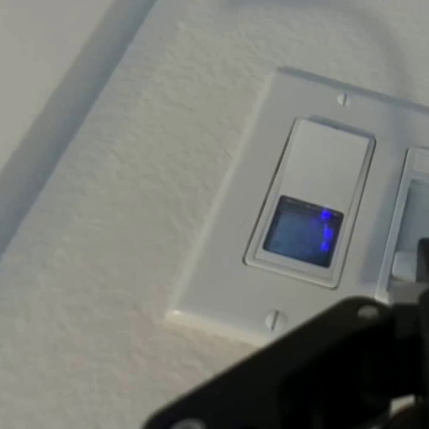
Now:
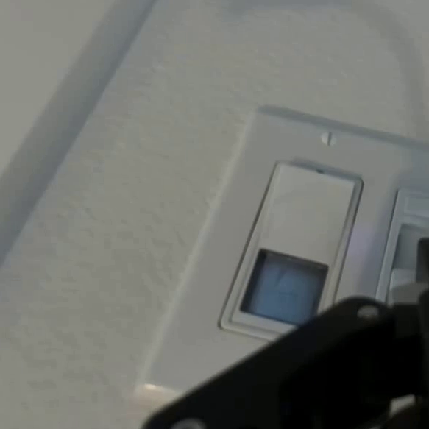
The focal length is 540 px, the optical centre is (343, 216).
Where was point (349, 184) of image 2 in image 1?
[364, 141]
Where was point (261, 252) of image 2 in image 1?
[282, 198]
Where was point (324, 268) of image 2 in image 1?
[340, 215]
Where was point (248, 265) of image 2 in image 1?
[270, 209]
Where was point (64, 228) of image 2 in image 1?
[94, 169]
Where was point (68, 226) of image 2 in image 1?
[98, 167]
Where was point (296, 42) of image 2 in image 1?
[313, 9]
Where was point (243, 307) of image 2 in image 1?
[266, 247]
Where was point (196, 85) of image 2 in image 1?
[218, 44]
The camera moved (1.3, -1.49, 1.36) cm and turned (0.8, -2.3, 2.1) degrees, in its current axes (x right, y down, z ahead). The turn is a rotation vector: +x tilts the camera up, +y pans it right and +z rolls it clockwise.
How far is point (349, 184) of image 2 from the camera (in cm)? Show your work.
In image 1: (364, 141)
Lens distortion: small
Without the rotation = (364, 141) rotated by (-0.8, 2.3, -2.1) degrees = (383, 147)
Parallax in y = 147 - 184 = -37 px
Pixels from centre = 147 - 216 = -69 px
Depth = (focal length * move down - pixels from centre * move ahead) / parallax = (540 * (-1.49) - (-69) * 1.36) / (-37) = (-804.6 - (-93.84)) / (-37) = -710.76 / (-37) = 19.2 cm
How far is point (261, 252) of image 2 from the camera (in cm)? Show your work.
In image 1: (282, 198)
Lens distortion: small
Without the rotation = (282, 198) rotated by (-0.8, 2.3, -2.1) degrees = (303, 207)
Parallax in y = 207 - 252 = -45 px
Pixels from centre = 207 - 216 = -9 px
Depth = (focal length * move down - pixels from centre * move ahead) / parallax = (540 * (-1.49) - (-9) * 1.36) / (-45) = (-804.6 - (-12.24)) / (-45) = -792.36 / (-45) = 17.6 cm
